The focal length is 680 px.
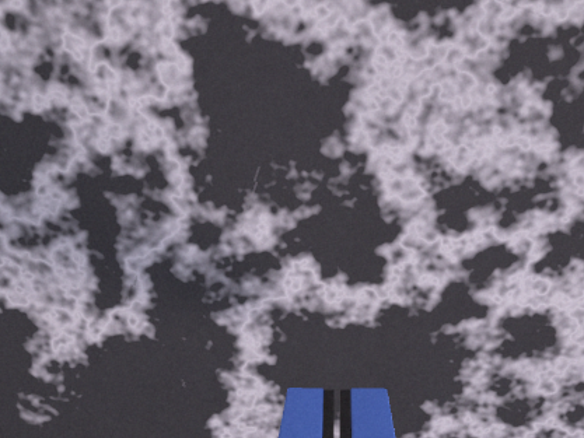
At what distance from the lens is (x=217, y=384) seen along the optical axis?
17.0cm

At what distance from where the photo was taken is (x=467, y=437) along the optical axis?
0.568 ft

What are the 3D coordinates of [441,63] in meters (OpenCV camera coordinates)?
(0.030, -0.031, 0.132)

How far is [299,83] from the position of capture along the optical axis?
13.6 centimetres

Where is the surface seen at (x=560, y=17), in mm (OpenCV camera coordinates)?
(52, -39, 127)

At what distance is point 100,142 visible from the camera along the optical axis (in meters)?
0.14

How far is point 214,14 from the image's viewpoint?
0.429 ft

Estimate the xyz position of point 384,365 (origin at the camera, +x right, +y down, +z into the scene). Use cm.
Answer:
(2.2, 3.5, 16.5)

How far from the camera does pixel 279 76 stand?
13.5 centimetres

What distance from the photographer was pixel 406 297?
15.6 cm

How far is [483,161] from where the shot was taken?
5.53 inches

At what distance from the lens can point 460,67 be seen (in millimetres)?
132
